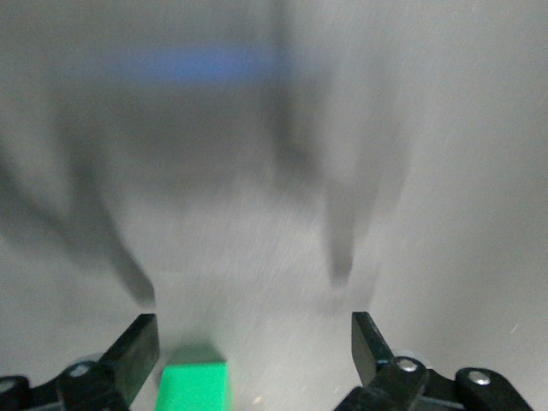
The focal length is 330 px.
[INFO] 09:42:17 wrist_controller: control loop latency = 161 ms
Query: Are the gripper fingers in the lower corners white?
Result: No, they are black.
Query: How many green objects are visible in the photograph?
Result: One.
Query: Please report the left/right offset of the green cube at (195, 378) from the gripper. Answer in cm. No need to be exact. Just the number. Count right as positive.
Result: -3
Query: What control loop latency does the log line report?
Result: The log line reports a control loop latency of 161 ms.
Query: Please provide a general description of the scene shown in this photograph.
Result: The photograph shows a plain, greyish, slightly reflective surface marked by soft shadows and a blurred blue glow near the top. Two black gripper fingers with metal screws extend into view from the lower left and lower right. A bright green block sits between them at the bottom edge.
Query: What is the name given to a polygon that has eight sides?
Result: A polygon with eight sides is called an octagon.
